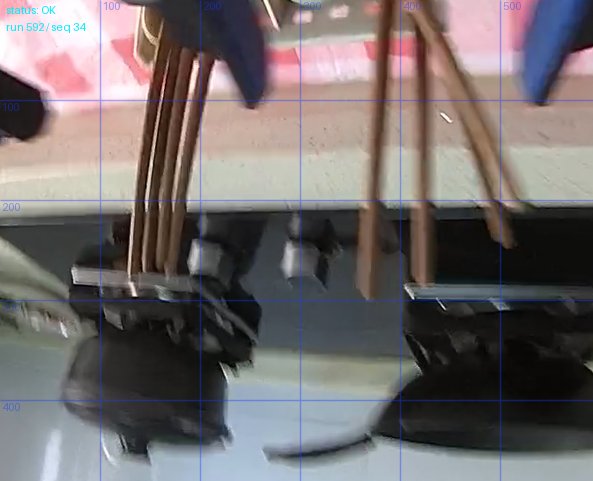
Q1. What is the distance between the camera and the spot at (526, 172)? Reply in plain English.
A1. About 0.361 m.

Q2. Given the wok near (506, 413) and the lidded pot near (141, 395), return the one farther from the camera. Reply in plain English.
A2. The lidded pot is further away.

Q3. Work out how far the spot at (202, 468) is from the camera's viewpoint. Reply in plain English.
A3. 0.938 m.

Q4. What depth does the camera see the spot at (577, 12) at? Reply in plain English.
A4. Roughly 0.084 m.

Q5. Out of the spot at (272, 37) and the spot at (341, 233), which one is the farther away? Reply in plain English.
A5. It's the spot at (341, 233).

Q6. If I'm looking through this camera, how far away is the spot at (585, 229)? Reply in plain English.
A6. About 0.403 m from the camera.

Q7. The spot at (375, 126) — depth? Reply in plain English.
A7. I'd estimate 0.186 m.

